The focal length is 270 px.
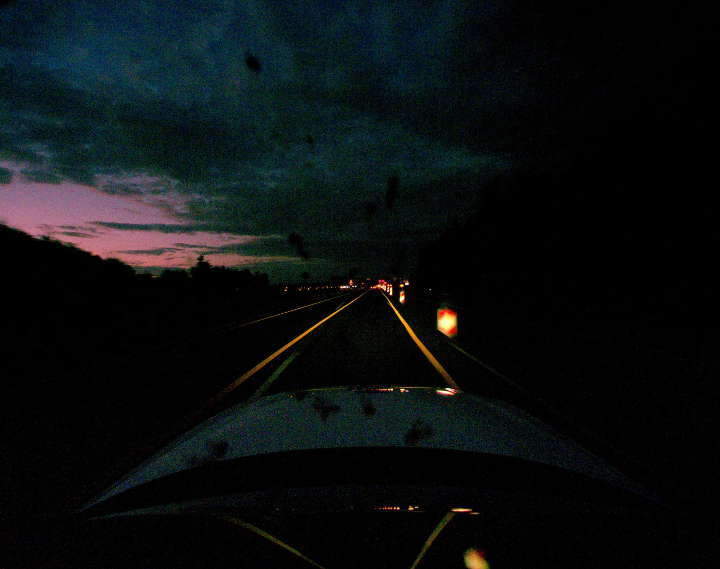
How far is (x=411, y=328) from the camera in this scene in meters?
9.07

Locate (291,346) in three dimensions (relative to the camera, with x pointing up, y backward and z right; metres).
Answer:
(-1.56, -6.72, -1.83)

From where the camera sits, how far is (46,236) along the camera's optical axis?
148ft

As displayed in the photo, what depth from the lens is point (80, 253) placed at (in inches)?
1925

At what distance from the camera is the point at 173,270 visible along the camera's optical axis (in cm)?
4656

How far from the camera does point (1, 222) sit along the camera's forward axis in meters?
39.7

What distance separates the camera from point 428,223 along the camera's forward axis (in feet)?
24.7

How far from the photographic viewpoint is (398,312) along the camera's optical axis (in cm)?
1429

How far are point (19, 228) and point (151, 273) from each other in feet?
66.9

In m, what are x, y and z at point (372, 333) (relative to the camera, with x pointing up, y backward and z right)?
(-1.56, -8.41, 0.23)

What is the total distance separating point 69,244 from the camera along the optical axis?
46.6 metres

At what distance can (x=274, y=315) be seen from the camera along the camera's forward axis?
46.0ft

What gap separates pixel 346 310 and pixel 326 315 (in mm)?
2638

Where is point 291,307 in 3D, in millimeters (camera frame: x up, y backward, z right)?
(-1694, -18791, -5131)
